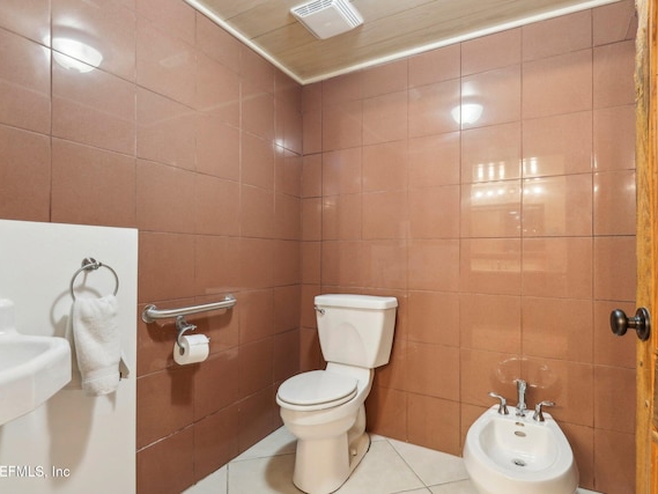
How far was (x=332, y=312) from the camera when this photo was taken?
207 cm

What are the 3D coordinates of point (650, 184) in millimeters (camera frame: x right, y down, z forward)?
(647, -126, 772)

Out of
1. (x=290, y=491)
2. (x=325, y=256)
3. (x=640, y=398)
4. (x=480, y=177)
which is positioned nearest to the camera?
(x=640, y=398)

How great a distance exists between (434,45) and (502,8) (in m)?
0.36

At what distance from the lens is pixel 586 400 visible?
1.74 meters

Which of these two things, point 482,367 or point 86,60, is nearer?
point 86,60

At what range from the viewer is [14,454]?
3.43ft

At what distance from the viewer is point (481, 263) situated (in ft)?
6.35

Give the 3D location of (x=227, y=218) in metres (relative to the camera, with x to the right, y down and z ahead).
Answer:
(-0.53, -0.15, 1.86)

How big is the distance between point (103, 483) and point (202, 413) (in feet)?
1.55

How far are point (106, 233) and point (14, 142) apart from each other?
38 centimetres

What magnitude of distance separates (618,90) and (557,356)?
4.06 feet

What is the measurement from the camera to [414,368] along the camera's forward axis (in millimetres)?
2076

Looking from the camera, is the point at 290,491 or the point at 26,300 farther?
the point at 290,491

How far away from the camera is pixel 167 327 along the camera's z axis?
1538 mm

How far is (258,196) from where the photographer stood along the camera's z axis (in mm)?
2071

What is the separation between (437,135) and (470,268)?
2.44ft

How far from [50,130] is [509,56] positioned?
205 cm

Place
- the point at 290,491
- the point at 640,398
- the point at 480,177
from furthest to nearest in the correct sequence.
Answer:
the point at 480,177, the point at 290,491, the point at 640,398

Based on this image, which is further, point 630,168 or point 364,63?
point 364,63

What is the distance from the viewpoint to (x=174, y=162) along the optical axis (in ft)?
5.18

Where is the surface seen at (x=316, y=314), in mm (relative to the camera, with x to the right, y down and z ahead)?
(-82, 406, 2213)

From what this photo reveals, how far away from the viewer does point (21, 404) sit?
76 cm
